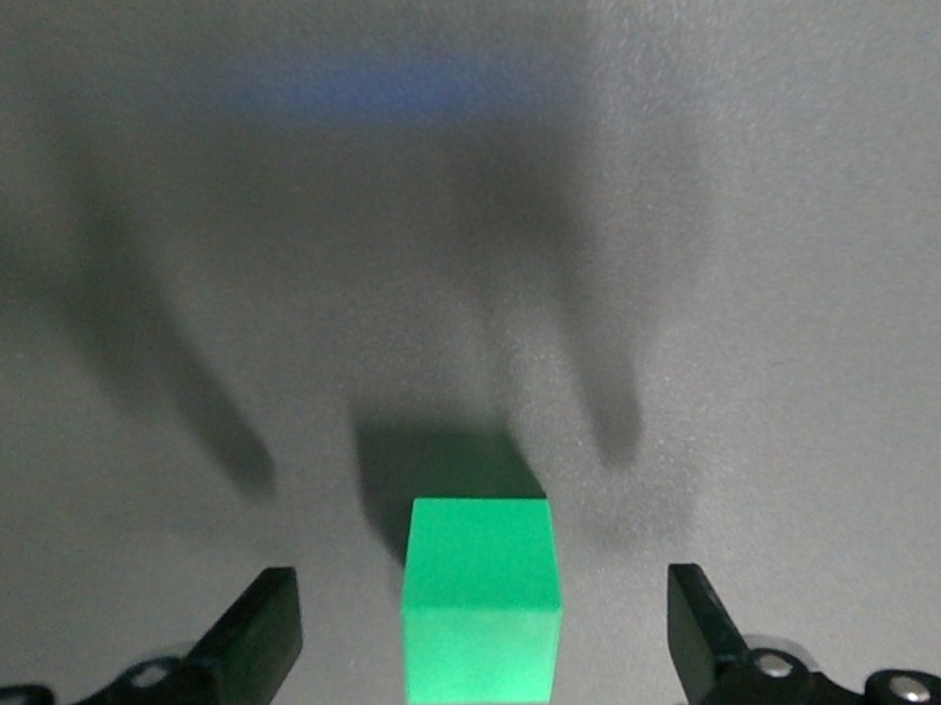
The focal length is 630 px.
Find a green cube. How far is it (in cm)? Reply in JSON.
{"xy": [481, 605], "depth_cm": 13.6}
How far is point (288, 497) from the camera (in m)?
0.158
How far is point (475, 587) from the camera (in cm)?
14.0
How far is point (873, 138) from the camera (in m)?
0.122
